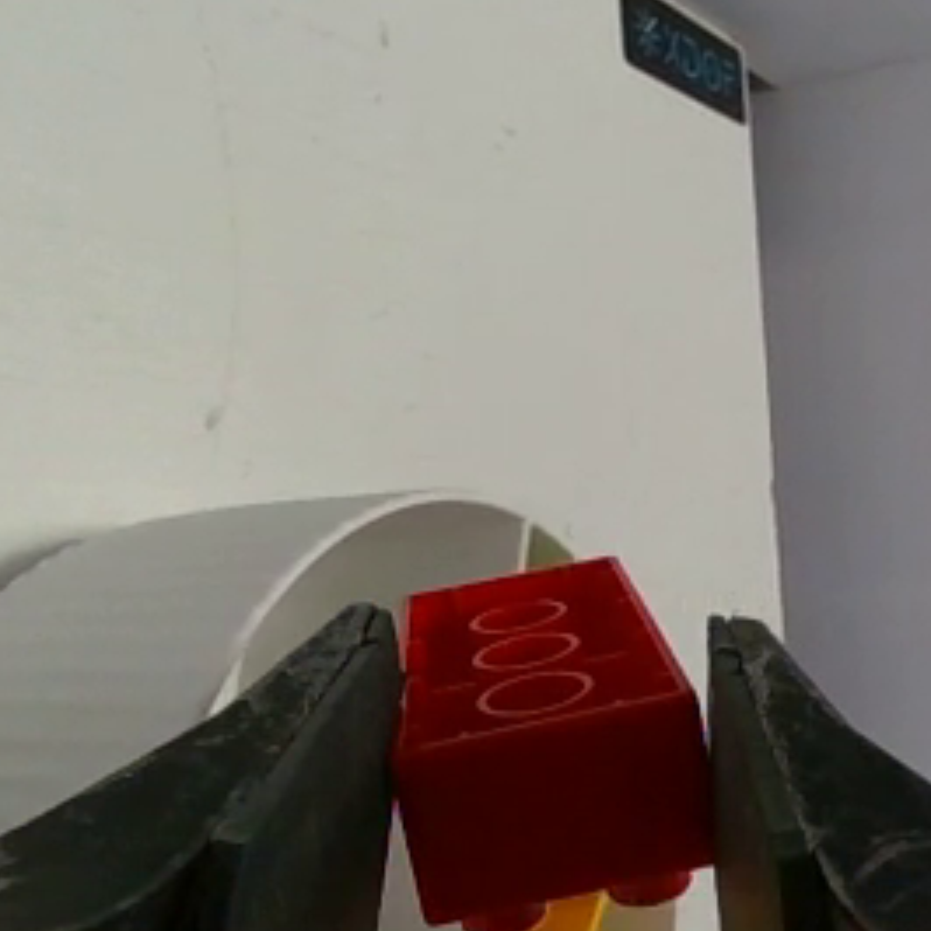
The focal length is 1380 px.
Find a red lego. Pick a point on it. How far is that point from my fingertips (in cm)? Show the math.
Where the fingertips would meet: pixel (554, 647), depth ≈ 14.9 cm
Red lego: pixel (547, 761), depth ≈ 13.0 cm
Forward = object depth - fingertip depth = 13.0 - 14.9 = -1.9 cm
Right of the fingertips ≈ 0.0 cm
Down from the fingertips ≈ 0.9 cm
Distance = √(forward² + right² + down²) = √((-1.9)² + 0.0² + 0.9²) = 2.1 cm
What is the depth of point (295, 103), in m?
0.352
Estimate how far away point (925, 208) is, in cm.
63.2
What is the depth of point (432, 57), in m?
0.405
